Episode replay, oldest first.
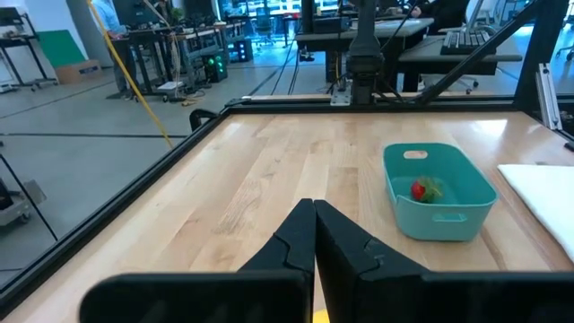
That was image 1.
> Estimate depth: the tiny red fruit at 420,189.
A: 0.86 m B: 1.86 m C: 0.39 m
C
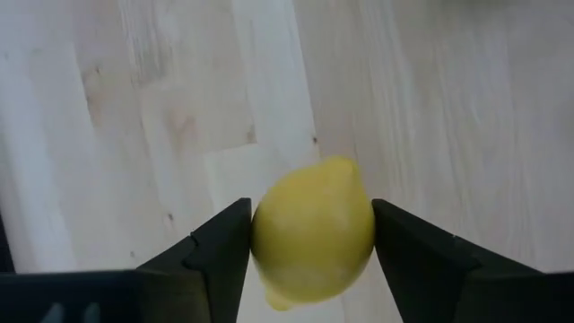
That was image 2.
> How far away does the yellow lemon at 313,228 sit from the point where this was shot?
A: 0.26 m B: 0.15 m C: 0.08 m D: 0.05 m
C
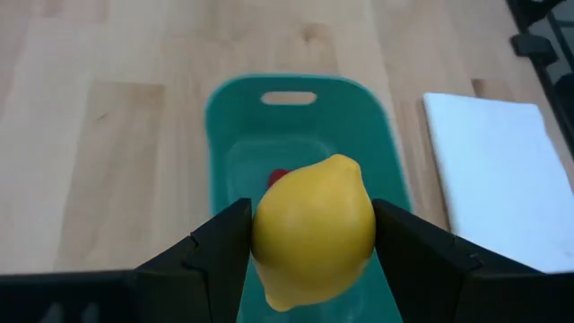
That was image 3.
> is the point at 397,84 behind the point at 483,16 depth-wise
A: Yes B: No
B
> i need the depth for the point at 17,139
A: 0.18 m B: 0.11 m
A
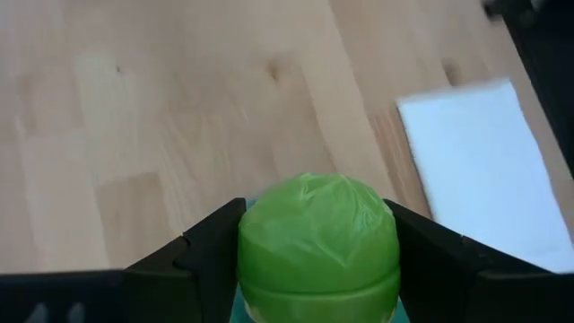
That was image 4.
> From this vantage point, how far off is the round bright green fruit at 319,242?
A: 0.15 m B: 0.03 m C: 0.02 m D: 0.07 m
D
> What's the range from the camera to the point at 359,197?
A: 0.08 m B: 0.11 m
A
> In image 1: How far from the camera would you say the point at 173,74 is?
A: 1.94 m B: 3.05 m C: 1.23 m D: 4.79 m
D
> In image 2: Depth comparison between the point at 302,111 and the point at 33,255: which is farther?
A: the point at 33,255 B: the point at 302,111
A
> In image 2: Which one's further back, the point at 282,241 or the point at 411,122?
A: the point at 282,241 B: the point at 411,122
B
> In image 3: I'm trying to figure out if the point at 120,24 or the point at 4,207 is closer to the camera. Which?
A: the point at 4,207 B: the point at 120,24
A
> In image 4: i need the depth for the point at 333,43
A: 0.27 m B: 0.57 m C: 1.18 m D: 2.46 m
A
